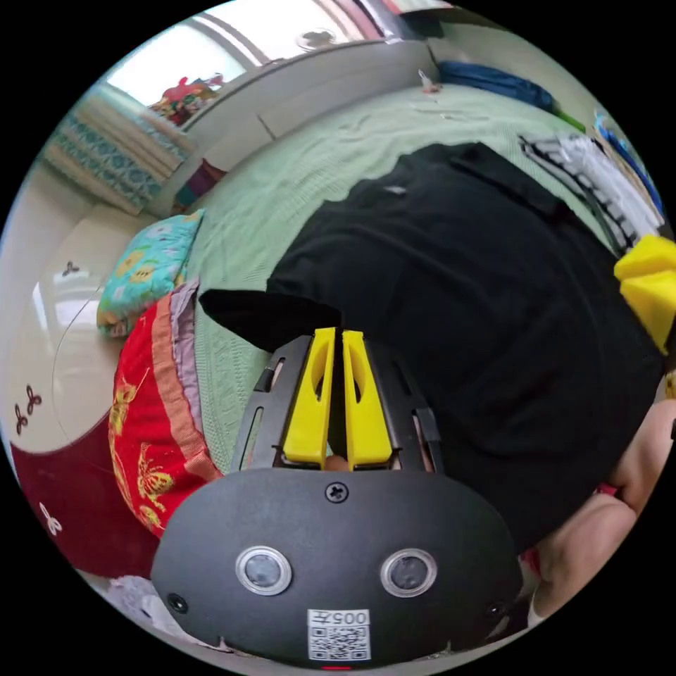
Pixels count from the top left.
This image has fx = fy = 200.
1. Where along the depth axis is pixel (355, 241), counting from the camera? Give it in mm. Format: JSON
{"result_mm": 252}
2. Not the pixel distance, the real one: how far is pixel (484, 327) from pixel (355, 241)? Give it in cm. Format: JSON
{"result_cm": 20}
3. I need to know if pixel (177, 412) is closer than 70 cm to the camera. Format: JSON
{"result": true}
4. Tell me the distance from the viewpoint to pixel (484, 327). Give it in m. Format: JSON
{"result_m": 0.17}
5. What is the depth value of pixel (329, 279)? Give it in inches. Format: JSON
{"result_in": 10}
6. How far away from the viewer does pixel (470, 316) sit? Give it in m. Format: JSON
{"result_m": 0.18}
